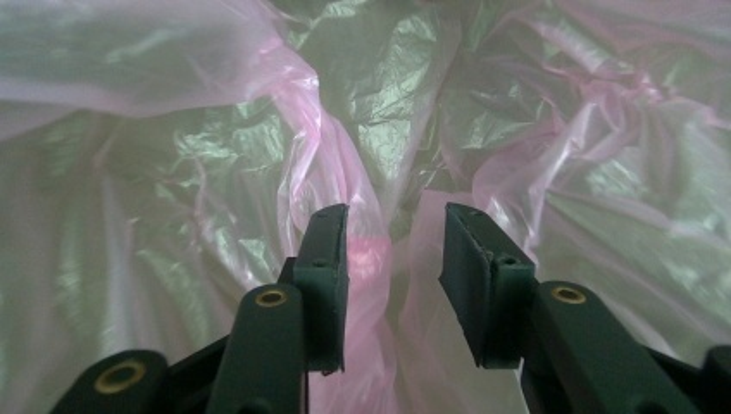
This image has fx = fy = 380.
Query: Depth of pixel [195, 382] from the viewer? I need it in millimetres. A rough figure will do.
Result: 64 millimetres
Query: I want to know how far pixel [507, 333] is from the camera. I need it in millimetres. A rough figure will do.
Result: 80 millimetres
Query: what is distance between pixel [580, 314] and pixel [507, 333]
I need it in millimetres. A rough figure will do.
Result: 18 millimetres
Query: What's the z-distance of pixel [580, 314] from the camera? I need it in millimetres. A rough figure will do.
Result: 66 millimetres
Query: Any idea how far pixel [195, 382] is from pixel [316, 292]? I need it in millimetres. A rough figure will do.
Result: 26 millimetres
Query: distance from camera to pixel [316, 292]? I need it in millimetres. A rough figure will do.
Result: 77 millimetres
